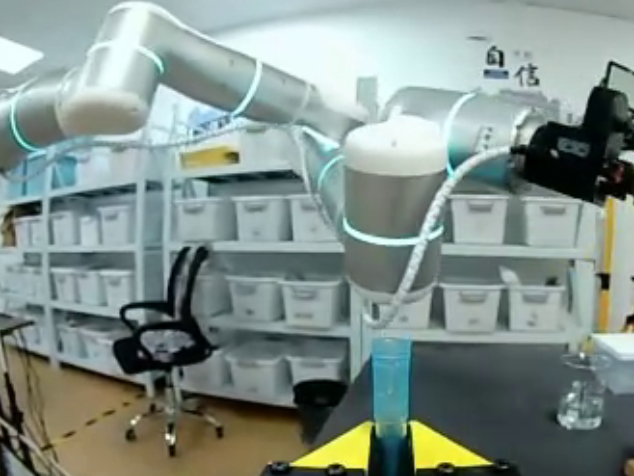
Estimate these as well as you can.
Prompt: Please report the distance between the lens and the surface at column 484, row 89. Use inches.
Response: 88.9 in.

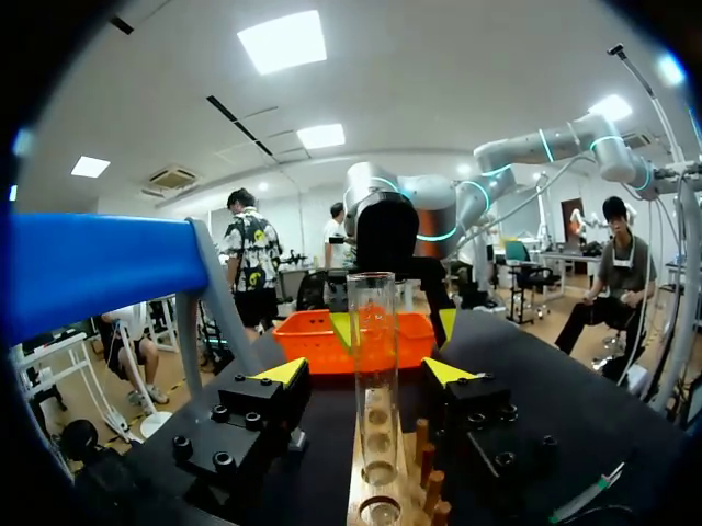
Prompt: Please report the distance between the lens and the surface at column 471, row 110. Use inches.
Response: 83.5 in.

